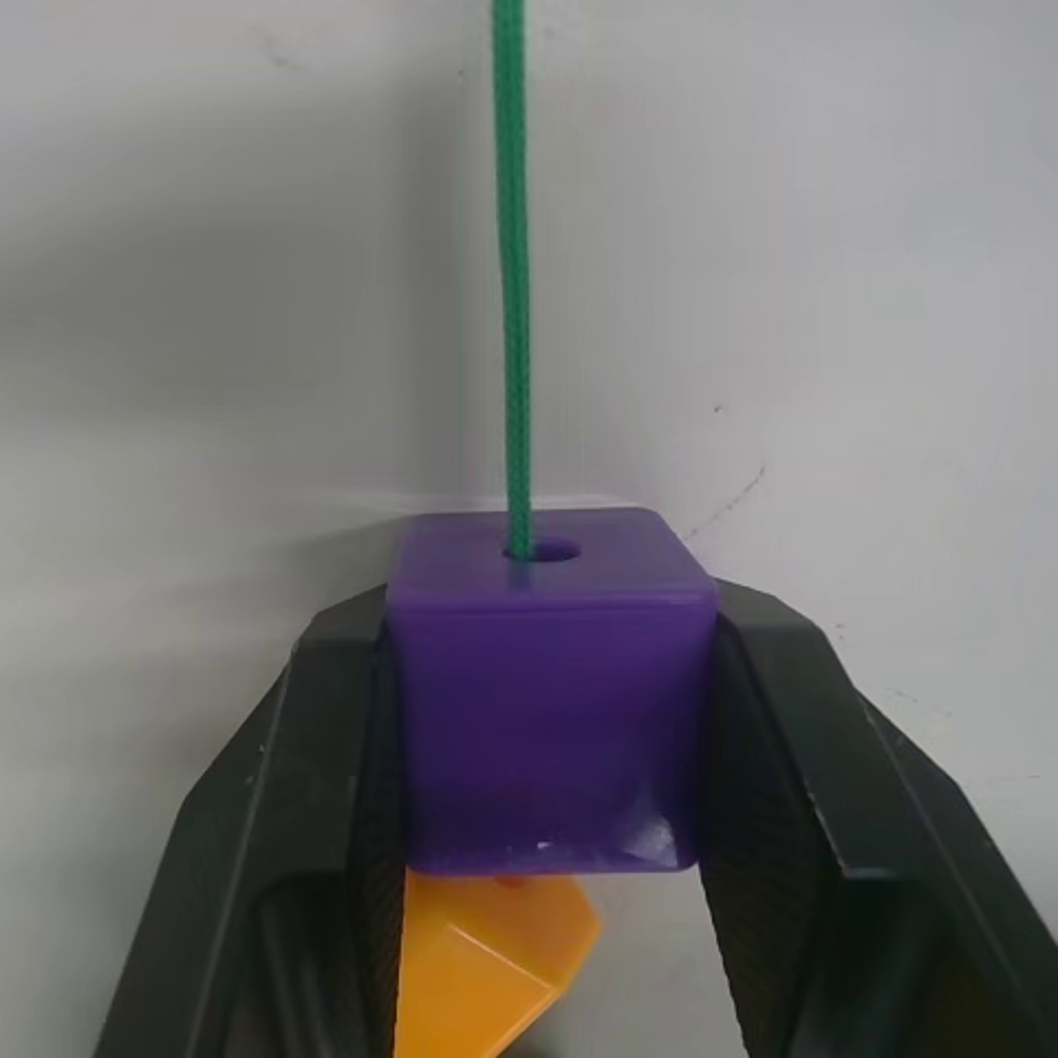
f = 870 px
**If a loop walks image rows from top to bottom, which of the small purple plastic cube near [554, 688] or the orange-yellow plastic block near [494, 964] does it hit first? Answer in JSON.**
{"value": "the small purple plastic cube"}

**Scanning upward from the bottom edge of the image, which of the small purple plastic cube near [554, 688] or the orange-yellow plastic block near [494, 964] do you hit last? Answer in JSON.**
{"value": "the small purple plastic cube"}

